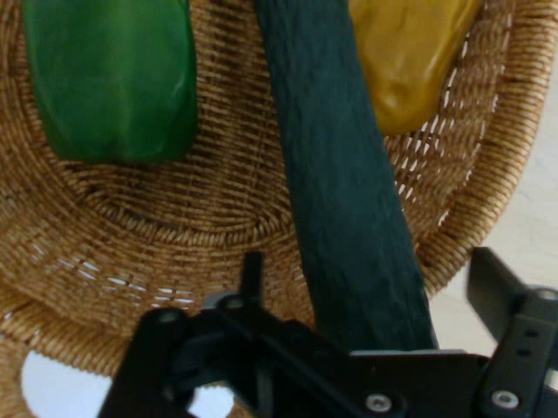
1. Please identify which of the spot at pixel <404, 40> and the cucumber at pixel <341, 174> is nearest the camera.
Measured from the camera, the closer of the spot at pixel <404, 40> and the cucumber at pixel <341, 174> is the cucumber at pixel <341, 174>.
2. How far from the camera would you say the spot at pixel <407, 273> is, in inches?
Along the camera's viewing axis, the spot at pixel <407, 273> is 6.6 in out.
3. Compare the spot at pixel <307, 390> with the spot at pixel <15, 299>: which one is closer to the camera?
In this photo, of the spot at pixel <307, 390> and the spot at pixel <15, 299>, the one closer to the camera is the spot at pixel <307, 390>.
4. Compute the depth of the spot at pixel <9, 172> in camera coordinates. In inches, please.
Looking through the camera, the spot at pixel <9, 172> is about 9.3 in away.
